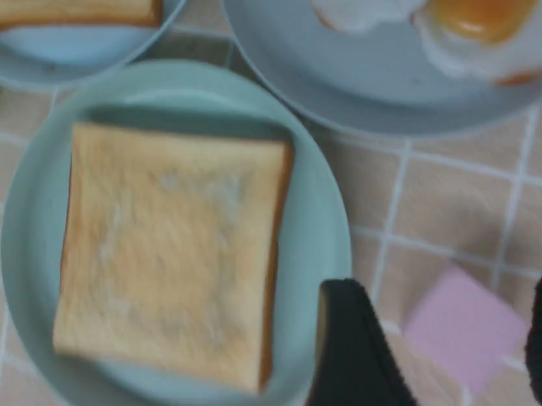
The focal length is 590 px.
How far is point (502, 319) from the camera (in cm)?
23.4
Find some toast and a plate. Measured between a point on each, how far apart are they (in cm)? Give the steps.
Toast: at (169, 257), depth ≈ 29.5 cm
Plate: at (169, 95), depth ≈ 31.6 cm
Difference in the image plane ≈ 8.4 cm
Depth difference = 31.6 − 29.5 = 2.1 cm
Distance = √(difference in the image plane² + depth difference²) = √(8.4² + 2.1²) = 8.7 cm
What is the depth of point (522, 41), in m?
0.260
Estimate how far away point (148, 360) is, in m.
0.297
